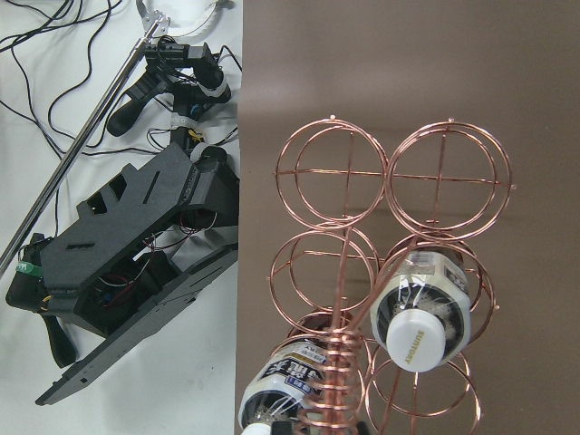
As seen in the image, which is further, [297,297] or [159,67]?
[159,67]

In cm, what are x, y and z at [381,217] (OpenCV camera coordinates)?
(10.5, -0.2, 48.7)

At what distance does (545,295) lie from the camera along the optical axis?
1.434ft

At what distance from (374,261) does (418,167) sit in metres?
0.117

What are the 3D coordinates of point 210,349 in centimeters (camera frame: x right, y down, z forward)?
(-12.7, 20.6, 67.0)

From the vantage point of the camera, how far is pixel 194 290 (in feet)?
1.978

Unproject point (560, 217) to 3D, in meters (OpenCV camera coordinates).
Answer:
(0.277, -0.003, 0.431)

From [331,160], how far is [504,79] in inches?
7.96

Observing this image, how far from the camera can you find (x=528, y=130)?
0.438m

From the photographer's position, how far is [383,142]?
48.4cm

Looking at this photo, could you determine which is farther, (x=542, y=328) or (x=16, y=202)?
(x=16, y=202)

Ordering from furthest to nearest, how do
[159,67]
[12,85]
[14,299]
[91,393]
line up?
1. [12,85]
2. [91,393]
3. [14,299]
4. [159,67]

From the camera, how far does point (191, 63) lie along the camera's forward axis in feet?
1.822

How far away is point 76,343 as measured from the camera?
754mm

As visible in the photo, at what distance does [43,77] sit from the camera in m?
0.771

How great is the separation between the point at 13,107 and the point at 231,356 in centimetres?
62.2

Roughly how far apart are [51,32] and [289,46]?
0.517 metres

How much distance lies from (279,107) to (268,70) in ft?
0.161

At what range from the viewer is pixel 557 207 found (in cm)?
43.2

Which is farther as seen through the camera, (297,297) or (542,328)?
(297,297)

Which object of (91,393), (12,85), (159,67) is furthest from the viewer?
(12,85)

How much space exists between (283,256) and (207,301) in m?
0.208

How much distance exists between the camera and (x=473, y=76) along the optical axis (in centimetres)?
45.3
